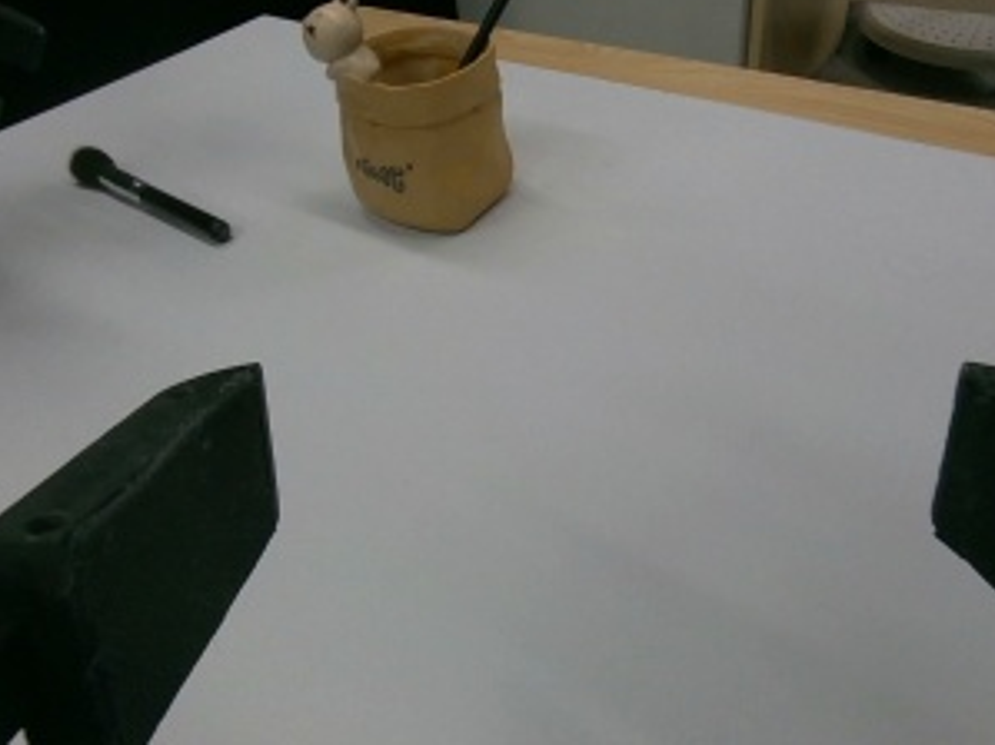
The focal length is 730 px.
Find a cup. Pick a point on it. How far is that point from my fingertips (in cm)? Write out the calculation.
Where the fingertips would meet: pixel (594, 386), depth ≈ 11.2 cm
Cup: pixel (424, 138), depth ≈ 32.3 cm
Forward = object depth - fingertip depth = 32.3 - 11.2 = 21.1 cm
Right of the fingertips ≈ -6.0 cm
Down from the fingertips ≈ -9.9 cm
Distance = √(forward² + right² + down²) = √(21.1² + (-6.0)² + (-9.9)²) = 24.1 cm
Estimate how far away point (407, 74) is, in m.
0.359
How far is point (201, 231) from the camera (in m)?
0.374
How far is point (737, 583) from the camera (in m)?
0.209
